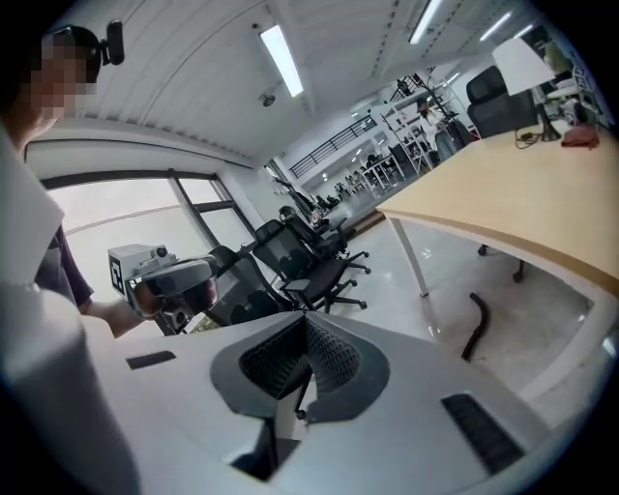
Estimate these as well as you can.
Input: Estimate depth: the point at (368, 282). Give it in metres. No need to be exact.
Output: ~1.5 m
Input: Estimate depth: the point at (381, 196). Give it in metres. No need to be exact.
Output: ~3.2 m
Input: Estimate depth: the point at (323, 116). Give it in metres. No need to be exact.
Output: ~2.9 m
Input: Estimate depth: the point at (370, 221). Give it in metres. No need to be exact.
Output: ~2.8 m
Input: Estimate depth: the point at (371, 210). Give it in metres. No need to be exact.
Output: ~3.0 m
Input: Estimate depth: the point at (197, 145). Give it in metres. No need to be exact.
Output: ~1.6 m
